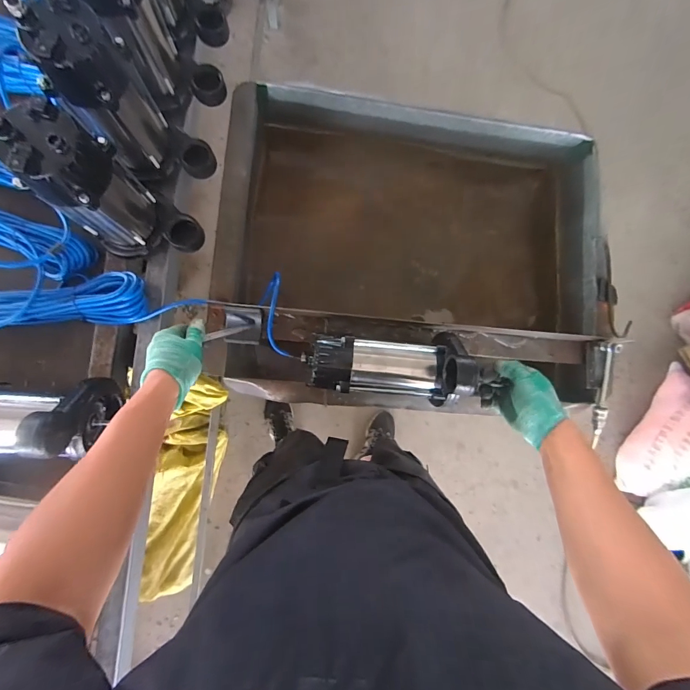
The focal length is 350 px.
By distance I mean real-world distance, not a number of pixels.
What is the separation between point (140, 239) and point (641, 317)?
1963 mm

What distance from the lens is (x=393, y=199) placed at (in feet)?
2.647

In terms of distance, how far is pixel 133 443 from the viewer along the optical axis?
37.8cm

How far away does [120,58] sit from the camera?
41.8 centimetres

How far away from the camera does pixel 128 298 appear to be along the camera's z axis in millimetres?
545

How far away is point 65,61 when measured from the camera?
0.375m

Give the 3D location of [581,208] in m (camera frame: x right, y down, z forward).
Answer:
(0.499, -0.287, 0.733)

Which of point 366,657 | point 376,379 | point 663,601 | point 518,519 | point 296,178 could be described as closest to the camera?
point 366,657

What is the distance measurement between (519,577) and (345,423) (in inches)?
36.14

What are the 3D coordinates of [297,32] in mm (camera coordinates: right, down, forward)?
(-194, -1286, 1431)

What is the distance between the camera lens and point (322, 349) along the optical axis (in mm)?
524

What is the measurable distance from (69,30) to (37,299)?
346 millimetres

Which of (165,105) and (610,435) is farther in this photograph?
(610,435)

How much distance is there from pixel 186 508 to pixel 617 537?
124.3 centimetres

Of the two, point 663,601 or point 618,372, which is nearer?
point 663,601

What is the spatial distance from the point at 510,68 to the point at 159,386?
74.34 inches

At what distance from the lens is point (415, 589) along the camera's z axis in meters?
0.248

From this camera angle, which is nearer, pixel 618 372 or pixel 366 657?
pixel 366 657

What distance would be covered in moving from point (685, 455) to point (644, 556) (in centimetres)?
136.0

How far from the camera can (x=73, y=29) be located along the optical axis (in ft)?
1.223

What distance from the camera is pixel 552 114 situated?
1.528 meters

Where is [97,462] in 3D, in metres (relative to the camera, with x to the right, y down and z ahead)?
(-0.249, 0.118, 0.351)

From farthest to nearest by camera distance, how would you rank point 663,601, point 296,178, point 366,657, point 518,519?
point 518,519 > point 296,178 > point 663,601 > point 366,657
